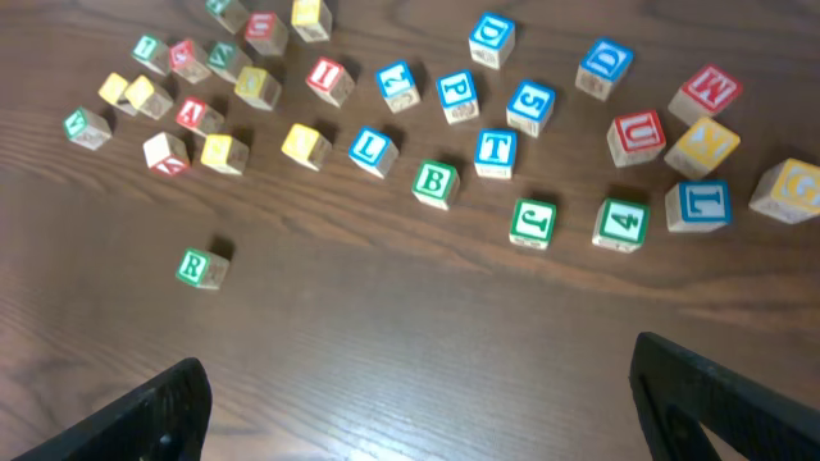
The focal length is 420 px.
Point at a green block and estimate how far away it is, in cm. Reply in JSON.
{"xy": [192, 269], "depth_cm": 38.7}
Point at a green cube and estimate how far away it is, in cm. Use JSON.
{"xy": [533, 217], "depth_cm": 31.7}
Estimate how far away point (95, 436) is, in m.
0.064
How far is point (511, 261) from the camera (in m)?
0.344
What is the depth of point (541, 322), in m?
0.328
